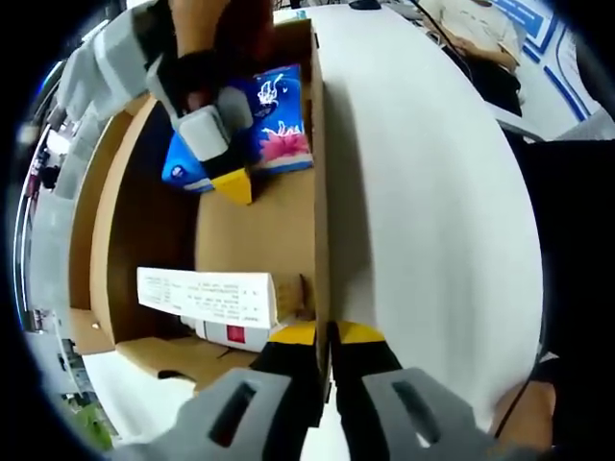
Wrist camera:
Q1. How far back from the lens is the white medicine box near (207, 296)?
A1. 4 in

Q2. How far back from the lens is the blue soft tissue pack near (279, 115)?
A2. 5 in

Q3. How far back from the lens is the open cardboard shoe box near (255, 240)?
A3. 6 in

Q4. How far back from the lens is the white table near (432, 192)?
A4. 6 in

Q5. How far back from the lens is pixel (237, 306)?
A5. 4 in

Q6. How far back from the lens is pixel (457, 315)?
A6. 5 in

